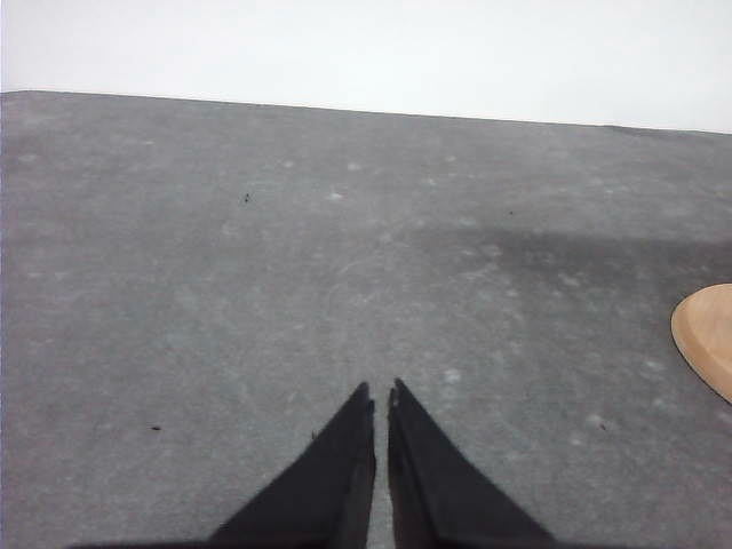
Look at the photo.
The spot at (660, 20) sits 656 millimetres from the camera.
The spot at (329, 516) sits 74 millimetres from the camera.
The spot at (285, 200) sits 457 millimetres from the camera.
